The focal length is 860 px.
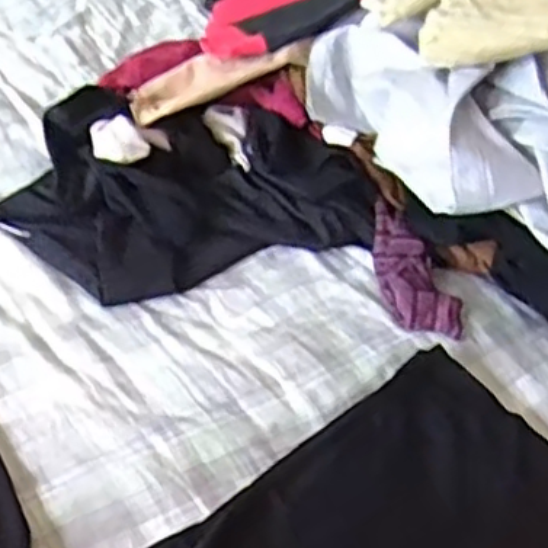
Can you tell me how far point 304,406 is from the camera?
0.665 m

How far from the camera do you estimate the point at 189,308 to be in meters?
0.748

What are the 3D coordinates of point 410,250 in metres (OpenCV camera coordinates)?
(0.127, -0.021, 0.811)

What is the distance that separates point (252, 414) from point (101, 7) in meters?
0.763

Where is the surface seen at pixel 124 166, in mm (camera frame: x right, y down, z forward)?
(-143, -102, 836)

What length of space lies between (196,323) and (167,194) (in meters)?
0.150

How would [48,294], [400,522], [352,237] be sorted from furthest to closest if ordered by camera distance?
[352,237], [48,294], [400,522]

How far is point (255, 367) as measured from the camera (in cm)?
69.3

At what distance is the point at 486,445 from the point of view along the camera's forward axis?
64.3 cm

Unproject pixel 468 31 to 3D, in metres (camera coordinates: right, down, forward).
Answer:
(0.171, -0.212, 0.781)

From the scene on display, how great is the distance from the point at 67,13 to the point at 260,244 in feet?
1.859

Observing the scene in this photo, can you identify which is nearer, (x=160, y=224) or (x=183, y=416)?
(x=183, y=416)

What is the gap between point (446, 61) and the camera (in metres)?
0.803

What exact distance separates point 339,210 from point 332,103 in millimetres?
129

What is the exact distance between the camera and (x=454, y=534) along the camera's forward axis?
581 millimetres

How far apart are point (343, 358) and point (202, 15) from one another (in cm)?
67.7

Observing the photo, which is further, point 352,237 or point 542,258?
point 352,237

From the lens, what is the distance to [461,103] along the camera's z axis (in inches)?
30.91

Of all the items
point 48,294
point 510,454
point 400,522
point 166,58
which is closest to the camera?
point 400,522

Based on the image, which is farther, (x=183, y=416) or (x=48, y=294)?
(x=48, y=294)

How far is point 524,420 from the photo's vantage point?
26.53 inches

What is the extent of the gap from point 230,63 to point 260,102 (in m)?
0.053

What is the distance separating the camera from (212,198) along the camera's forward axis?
33.55 inches
